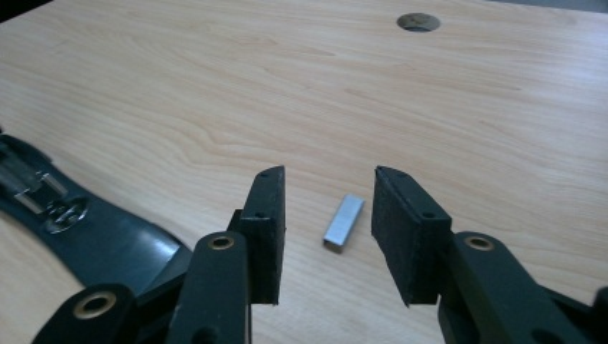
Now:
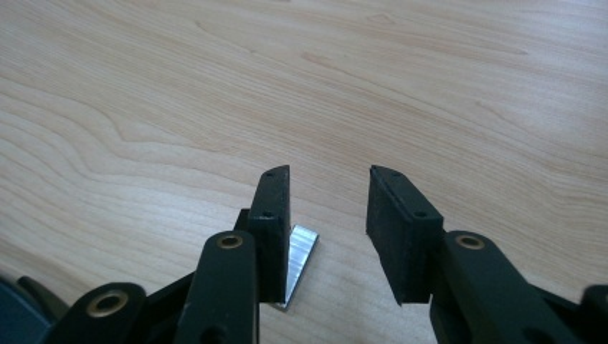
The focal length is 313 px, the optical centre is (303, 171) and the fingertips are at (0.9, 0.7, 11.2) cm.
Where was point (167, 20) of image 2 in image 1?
[243, 68]
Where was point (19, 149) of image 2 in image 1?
[141, 148]
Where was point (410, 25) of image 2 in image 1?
[427, 70]
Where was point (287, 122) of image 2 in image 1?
[336, 133]
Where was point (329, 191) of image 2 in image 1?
[368, 178]
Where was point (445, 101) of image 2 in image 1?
[456, 120]
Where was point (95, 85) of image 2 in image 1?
[193, 108]
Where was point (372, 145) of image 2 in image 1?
[401, 148]
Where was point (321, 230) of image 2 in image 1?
[365, 199]
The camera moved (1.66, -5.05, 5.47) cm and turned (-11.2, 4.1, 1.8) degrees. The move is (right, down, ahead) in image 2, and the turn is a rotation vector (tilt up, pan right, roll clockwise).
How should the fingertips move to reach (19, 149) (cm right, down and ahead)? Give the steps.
In image 1: (141, 148)
Lens distortion: small
Without the rotation = (141, 148) rotated by (11.2, -4.1, -1.8) degrees = (104, 88)
Shift in x = 104 - 19 = 85 px
Pixels from centre = 104 - 303 = -199 px
Depth = (focal length × move right - pixels from centre × move ahead) / shift = (313 × 1.66 - (-199) × 5.47) / 85 = (519.58 - (-1088.53)) / 85 = 1608.11 / 85 = 18.9 cm
Right of the camera ≈ -17.3 cm
Down from the camera ≈ -1.3 cm
Offset = (right, down, depth) - fingertips = (-17.3, -1.3, 18.9) - (0.9, 0.7, 11.2) = (-18.2, -2.0, 7.7) cm
Between the fingers? no
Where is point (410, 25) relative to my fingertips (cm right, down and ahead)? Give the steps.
In image 1: (427, 70)
Lens distortion: small
Without the rotation = (427, 70) rotated by (11.2, -4.1, -1.8) degrees = (407, -3)
Shift in y = -3 - 25 = -28 px
Pixels from centre = -3 - 171 = -174 px
Depth = (focal length × move down - pixels from centre × move ahead) / shift = (313 × (-5.05) - (-174) × 5.47) / (-28) = (-1580.65 - (-951.78)) / (-28) = -628.87 / (-28) = 22.5 cm
Right of the camera ≈ 7.8 cm
Down from the camera ≈ -10.6 cm
Offset = (right, down, depth) - fingertips = (7.8, -10.6, 22.5) - (0.9, 0.7, 11.2) = (6.9, -11.3, 11.3) cm
Between the fingers? no
